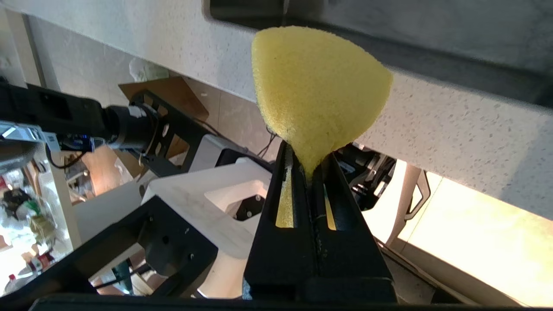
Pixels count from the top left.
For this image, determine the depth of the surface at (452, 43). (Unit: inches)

17.4

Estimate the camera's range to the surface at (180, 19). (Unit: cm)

46.2

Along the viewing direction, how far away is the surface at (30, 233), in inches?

55.2

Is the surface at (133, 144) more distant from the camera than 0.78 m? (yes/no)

no

